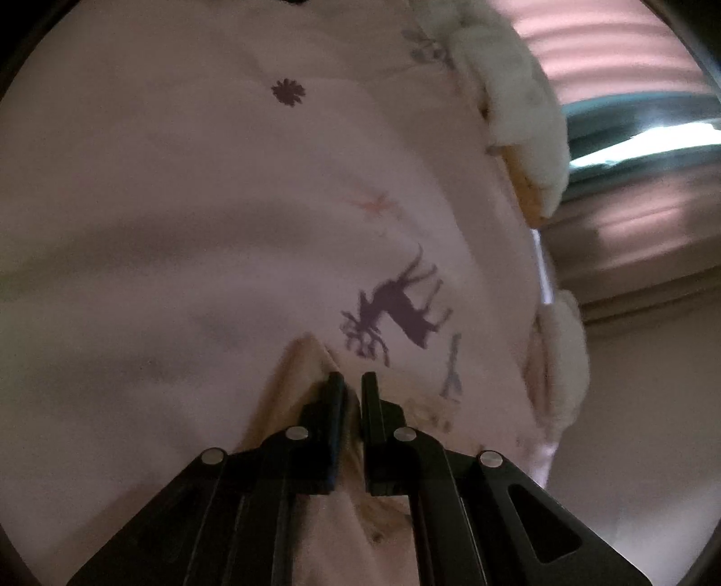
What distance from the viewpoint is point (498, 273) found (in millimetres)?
381

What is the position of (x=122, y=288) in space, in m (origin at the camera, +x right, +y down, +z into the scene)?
(-0.078, -0.006, 0.066)

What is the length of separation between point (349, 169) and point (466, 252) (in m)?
0.206

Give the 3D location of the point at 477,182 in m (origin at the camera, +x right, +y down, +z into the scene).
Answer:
(0.170, -0.181, 0.350)

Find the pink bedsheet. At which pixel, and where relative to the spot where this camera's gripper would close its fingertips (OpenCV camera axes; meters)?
(180, 225), offset (-0.068, -0.066, -0.045)

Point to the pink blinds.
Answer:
(631, 67)

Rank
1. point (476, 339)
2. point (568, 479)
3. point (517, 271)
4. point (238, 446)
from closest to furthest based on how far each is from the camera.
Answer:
point (238, 446)
point (476, 339)
point (517, 271)
point (568, 479)

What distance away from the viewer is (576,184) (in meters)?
0.796

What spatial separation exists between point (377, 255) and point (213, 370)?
13.0 centimetres

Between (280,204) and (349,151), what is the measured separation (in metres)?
0.092

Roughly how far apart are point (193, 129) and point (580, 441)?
1604 mm

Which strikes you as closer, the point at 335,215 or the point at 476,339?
the point at 335,215

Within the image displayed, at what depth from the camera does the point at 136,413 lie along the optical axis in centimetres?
6.2

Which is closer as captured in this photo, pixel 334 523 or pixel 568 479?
pixel 334 523

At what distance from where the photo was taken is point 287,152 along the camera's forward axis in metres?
0.138

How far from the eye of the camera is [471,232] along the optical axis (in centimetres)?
35.2

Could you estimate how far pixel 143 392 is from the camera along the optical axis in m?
0.065

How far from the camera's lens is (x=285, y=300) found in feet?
0.398

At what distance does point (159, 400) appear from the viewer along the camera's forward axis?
0.069 meters
